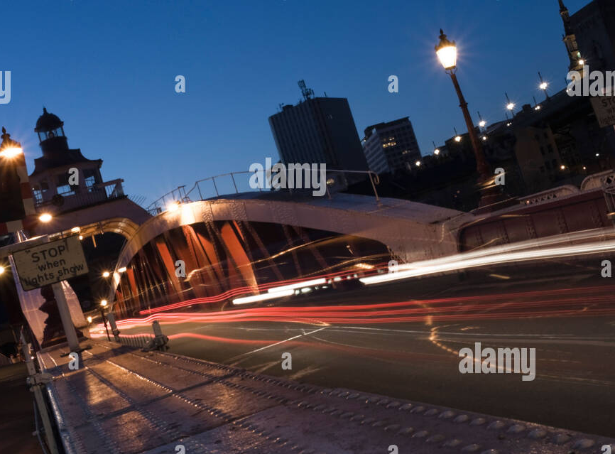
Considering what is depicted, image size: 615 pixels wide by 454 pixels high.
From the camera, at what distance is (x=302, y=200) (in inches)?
965

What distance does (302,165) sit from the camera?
2391 centimetres

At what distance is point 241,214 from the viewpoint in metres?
27.0

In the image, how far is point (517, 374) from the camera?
8.40 meters

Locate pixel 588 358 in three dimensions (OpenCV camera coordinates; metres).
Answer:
(3.69, 1.73, 8.51)

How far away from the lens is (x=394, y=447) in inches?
169

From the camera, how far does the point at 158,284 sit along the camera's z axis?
39113mm

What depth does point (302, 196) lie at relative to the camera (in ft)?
82.4

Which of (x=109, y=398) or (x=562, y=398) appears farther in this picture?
(x=109, y=398)

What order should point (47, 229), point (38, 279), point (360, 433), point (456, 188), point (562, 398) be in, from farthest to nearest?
1. point (456, 188)
2. point (47, 229)
3. point (38, 279)
4. point (562, 398)
5. point (360, 433)

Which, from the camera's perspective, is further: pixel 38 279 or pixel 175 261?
pixel 175 261

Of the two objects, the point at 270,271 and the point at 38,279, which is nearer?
the point at 38,279

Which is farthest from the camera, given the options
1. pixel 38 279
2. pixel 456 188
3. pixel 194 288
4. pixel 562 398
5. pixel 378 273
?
pixel 456 188

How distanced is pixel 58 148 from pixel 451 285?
52.0m

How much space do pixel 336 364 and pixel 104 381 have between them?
177 inches

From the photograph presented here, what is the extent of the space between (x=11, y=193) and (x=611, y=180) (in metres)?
16.6

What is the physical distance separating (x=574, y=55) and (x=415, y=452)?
116 feet

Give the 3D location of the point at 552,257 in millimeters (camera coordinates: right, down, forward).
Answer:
(7021, 873, 18466)

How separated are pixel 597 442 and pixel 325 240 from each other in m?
21.1

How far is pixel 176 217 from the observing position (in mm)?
32020

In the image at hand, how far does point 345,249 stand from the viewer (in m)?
24.6

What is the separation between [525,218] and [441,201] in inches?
2042

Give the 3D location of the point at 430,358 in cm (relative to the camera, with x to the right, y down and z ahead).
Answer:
(200, 215, 1048)
